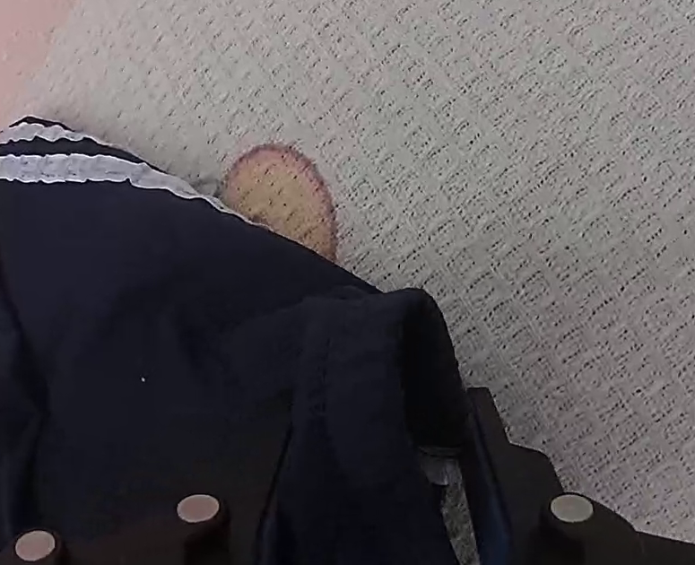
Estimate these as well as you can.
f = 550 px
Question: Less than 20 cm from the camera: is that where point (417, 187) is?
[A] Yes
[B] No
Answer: [A]

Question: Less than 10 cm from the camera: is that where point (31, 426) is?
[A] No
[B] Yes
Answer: [A]

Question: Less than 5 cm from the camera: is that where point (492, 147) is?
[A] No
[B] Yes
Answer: [A]

